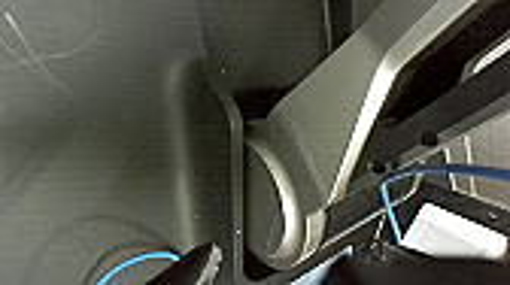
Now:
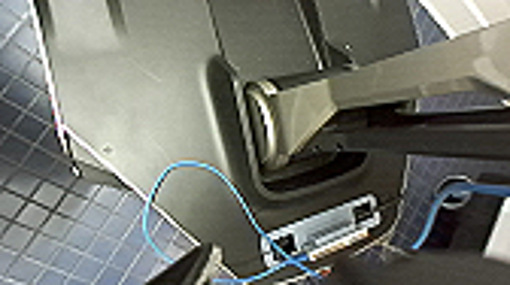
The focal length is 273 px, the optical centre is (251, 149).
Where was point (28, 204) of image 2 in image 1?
out of view
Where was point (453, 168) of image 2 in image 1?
hidden
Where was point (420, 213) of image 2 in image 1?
hidden
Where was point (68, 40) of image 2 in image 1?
out of view
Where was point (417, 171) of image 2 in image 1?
hidden
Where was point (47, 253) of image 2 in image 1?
out of view
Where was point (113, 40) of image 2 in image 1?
out of view
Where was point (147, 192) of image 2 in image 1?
out of view
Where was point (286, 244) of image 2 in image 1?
out of view
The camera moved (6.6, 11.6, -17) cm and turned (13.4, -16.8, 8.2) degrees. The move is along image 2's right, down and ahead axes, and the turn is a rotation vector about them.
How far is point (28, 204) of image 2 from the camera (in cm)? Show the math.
Match in image 1: out of view, so can't triangulate
Depth by eye ≈ 57.0 cm
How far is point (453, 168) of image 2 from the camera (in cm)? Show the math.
Match in image 1: hidden, so can't triangulate
Depth by eye ≈ 103.9 cm
